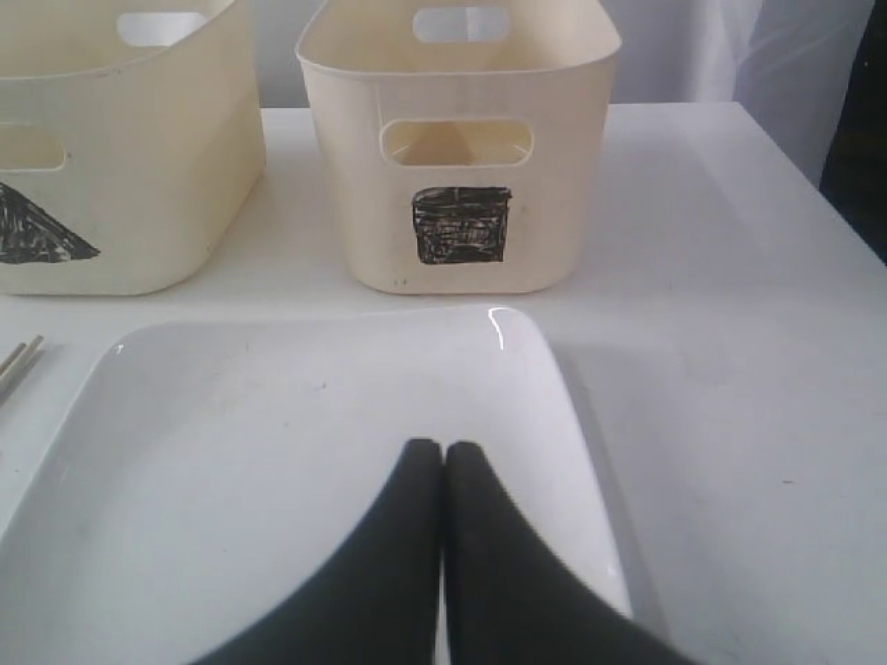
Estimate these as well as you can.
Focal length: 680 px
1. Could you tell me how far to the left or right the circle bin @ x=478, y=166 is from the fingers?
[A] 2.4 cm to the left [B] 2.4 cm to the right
B
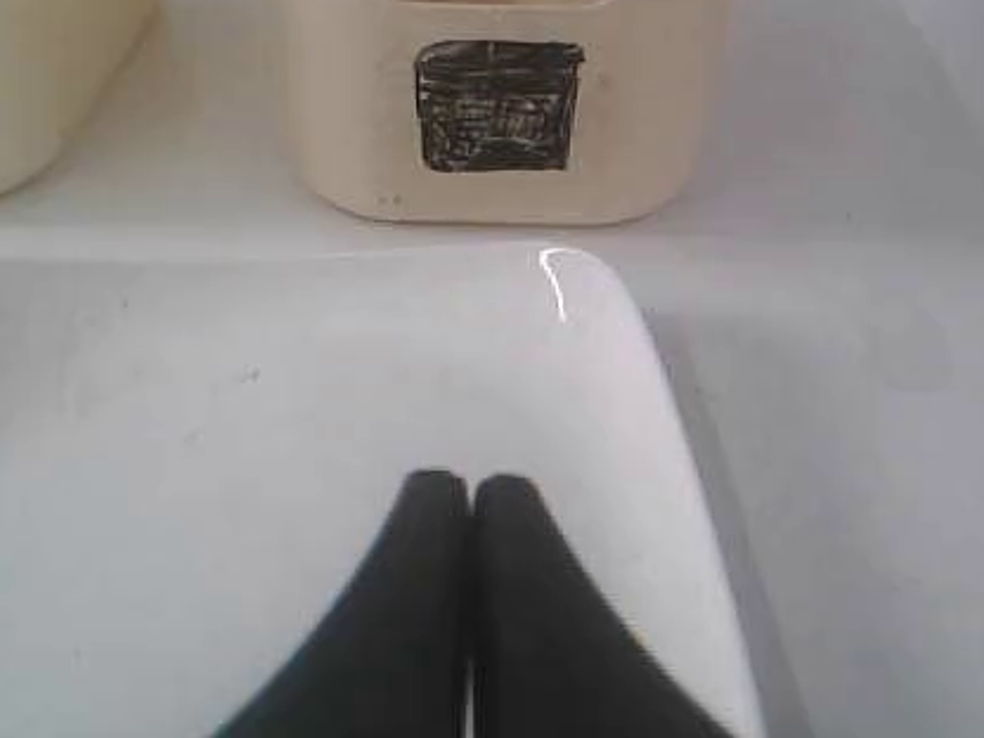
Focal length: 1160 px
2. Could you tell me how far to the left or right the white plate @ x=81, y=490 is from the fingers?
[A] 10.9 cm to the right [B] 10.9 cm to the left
B
